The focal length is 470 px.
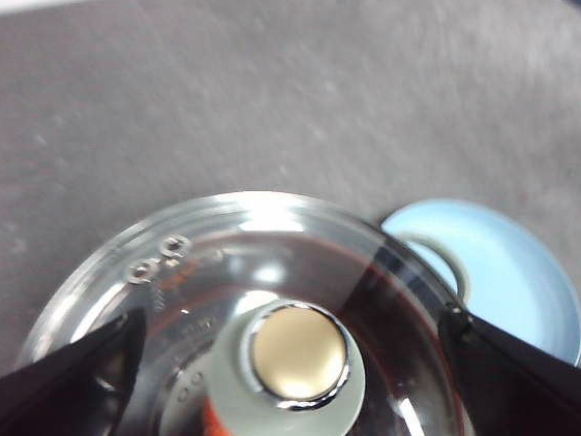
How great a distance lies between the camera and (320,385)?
0.180m

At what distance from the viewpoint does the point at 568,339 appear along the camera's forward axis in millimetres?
409

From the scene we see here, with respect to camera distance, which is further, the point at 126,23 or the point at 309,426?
the point at 126,23

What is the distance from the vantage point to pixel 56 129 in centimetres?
48.0

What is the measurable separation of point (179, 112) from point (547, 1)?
2.256ft

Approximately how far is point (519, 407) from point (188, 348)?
243mm

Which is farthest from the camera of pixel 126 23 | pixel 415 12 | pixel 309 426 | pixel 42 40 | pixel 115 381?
pixel 415 12

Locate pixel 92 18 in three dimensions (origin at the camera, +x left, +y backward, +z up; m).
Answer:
(0.246, -0.593, 0.249)

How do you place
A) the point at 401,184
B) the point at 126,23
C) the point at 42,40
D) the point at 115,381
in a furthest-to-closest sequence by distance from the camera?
the point at 126,23
the point at 42,40
the point at 401,184
the point at 115,381

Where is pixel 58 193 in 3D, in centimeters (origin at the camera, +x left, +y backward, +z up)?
(21.4, -43.7, 2.2)

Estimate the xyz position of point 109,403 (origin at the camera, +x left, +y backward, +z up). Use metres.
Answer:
(0.042, -0.109, -0.043)

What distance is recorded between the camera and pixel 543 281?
449 mm

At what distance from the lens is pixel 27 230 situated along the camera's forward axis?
41.0 centimetres

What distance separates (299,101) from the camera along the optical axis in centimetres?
56.5

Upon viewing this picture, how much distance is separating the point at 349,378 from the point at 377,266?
0.350 feet

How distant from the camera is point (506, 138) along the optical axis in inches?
22.99

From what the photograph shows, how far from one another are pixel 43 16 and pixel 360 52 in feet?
1.312

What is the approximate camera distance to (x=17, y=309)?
370mm

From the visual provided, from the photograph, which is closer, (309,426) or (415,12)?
(309,426)

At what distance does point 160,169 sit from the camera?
0.472m

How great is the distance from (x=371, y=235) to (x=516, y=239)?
24.8 cm

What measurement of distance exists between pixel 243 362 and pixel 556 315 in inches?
14.12

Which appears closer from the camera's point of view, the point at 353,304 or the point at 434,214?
the point at 353,304
